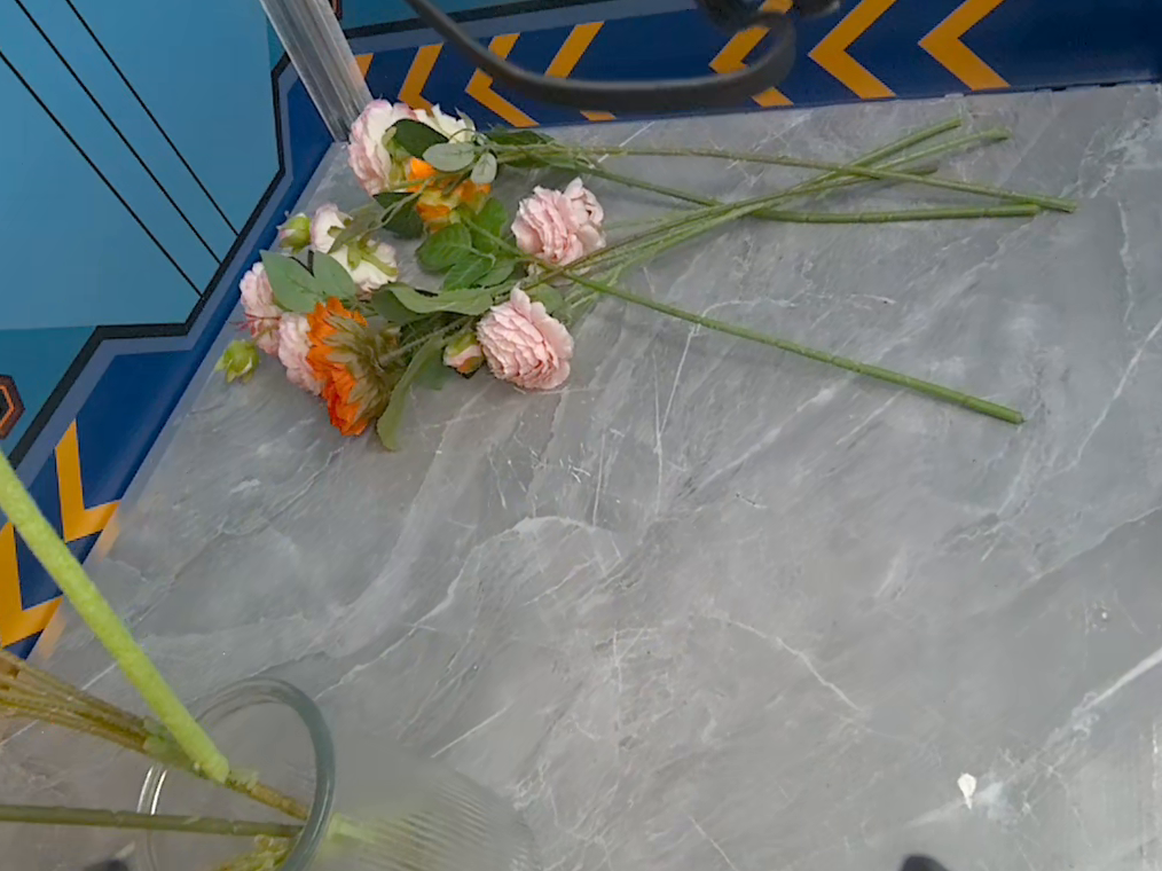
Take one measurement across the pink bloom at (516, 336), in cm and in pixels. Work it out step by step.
Real size ≈ 6.8 cm
Edge pixels: (491, 311), (563, 383)
Apparent size = √((563 - 491)² + (383 - 311)²) = 102 px
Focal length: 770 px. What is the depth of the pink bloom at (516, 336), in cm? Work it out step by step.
Distance from the camera = focal length · real size / apparent size = 770 · 6.8 / 102 = 51.3 cm
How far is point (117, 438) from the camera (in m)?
0.646
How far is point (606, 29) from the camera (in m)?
0.690
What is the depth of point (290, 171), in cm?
80.0
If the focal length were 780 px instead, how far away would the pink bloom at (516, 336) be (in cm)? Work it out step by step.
Distance from the camera = focal length · real size / apparent size = 780 · 6.8 / 102 = 52.0 cm
